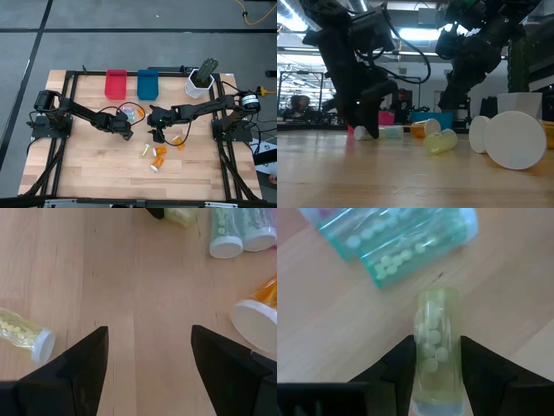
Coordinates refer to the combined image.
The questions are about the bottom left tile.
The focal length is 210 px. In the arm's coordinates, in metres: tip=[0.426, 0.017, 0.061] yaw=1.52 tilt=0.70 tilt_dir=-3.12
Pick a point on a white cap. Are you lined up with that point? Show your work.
White cap: pixel (264, 326)
Where the gripper would land, going straight down: (150, 350)
Error right in the picture ≈ 0.080 m
Error up in the picture ≈ 0.012 m
Picture right, in the arm's axes = (cos(yaw), sin(yaw)) = (cos(1.52), sin(1.52)) = (0.051, 0.999)
Picture up, in the arm's axes = (-sin(yaw), cos(yaw)) = (-0.999, 0.051)
Move = error right · picture right + error up · picture up = 0.080 · (0.051, 0.999) + 0.012 · (-0.999, 0.051) = (-0.008, 0.081) m
Target = tip + move = (0.426, 0.017) + (-0.008, 0.081) = (0.418, 0.098) m
Length of the move = √((-0.008)² + 0.081²) = 0.081 m
Lined up (within 0.02 m)? 0.081 ≥ 0.02, so no
